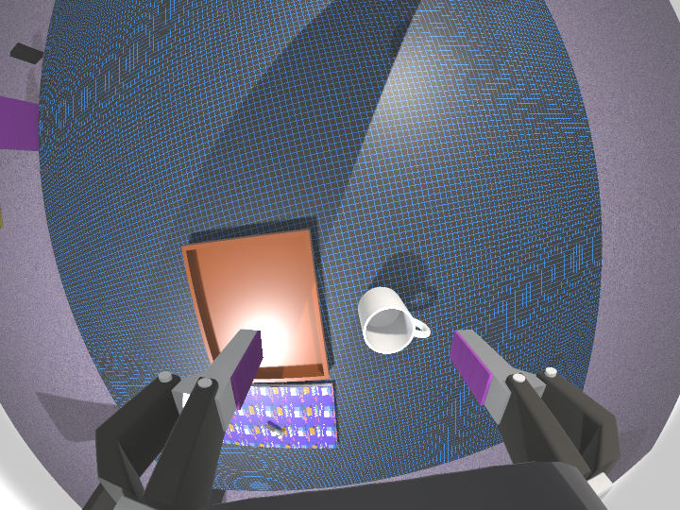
In camera coordinates, the book @ <286, 414> has a depth of 45.9 centimetres.
The move that takes the tool tip to point <319, 354>, in its own frame, is 3.9 centimetres left, 18.0 centimetres down and 29.3 centimetres forward.
The arm's lateral step to align the jaws with the tray @ <261, 300> is 12.7 centimetres left.
Pointing the fingers straight at the book @ <286, 414> calls for a shift of 10.3 centimetres left and 30.8 centimetres down.
Along where the gripper points, the separation between its tips and the mug @ <388, 322> is 29.4 centimetres.
From the hand's current position, the mug @ <388, 322> is to the right.
Aligning the TCP with point <260, 84> requires a shift to the left.
The forward offset of the tray @ <261, 300> from the gripper's fingertips along the tool axis is 29.1 centimetres.
